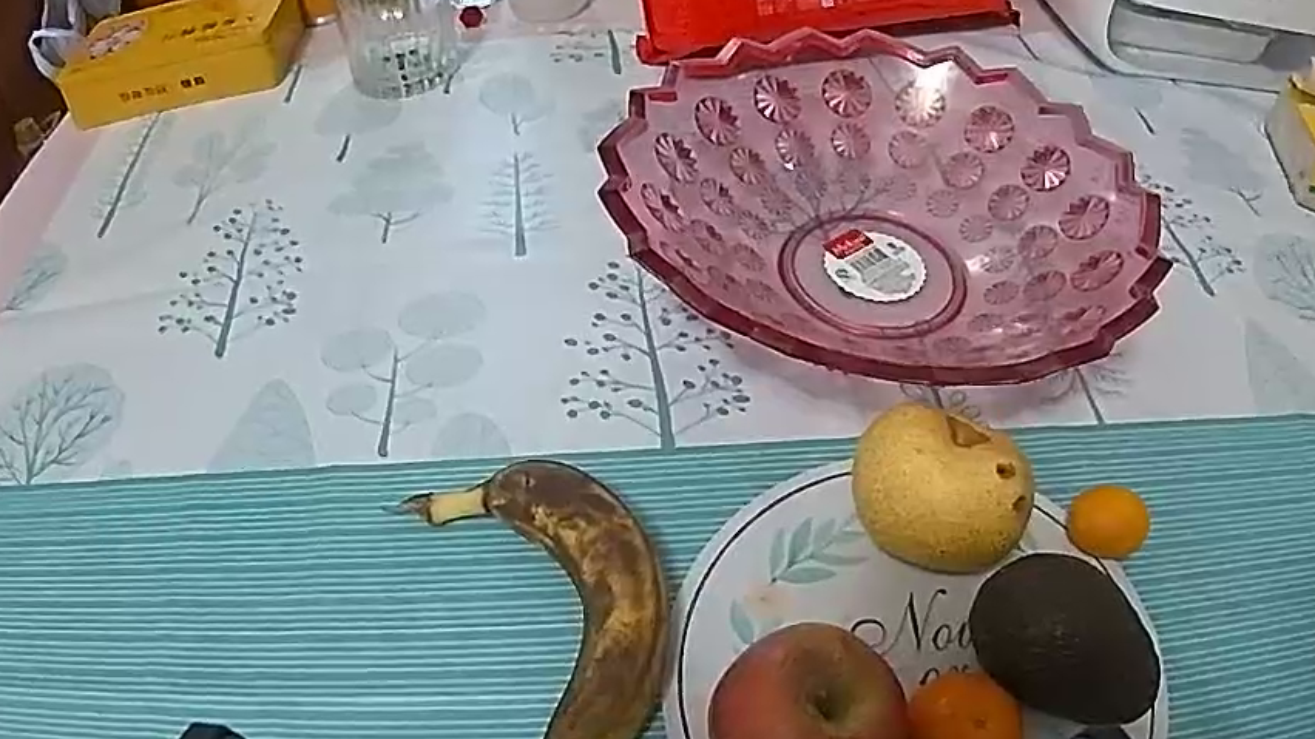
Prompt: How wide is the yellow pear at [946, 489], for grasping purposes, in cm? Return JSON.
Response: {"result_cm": 7.0}

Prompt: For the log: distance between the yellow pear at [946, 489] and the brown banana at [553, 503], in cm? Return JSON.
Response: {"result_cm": 15.0}

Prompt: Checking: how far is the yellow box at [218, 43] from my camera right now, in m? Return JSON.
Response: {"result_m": 0.585}

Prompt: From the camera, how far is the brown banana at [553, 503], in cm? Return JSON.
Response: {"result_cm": 36.8}

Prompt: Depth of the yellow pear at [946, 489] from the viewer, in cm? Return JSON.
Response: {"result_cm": 33.3}

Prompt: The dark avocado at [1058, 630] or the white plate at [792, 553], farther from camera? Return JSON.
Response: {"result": "white plate"}

